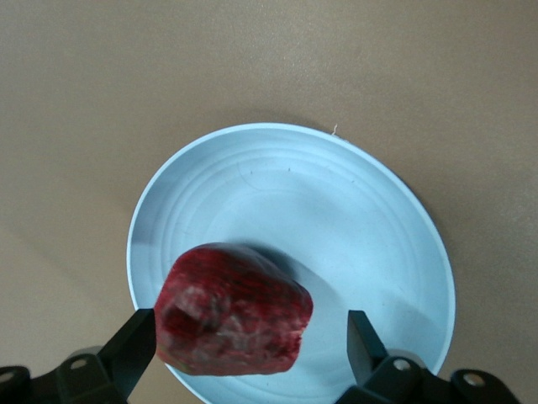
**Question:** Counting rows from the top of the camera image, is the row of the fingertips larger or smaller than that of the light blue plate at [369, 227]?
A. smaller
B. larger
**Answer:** B.

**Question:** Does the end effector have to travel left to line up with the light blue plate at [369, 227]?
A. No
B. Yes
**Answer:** A.

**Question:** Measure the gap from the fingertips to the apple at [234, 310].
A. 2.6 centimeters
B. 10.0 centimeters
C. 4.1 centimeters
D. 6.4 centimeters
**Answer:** A.

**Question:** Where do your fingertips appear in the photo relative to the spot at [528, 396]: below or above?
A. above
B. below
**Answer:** A.

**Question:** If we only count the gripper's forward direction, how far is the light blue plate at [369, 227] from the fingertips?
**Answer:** 2.3 centimeters

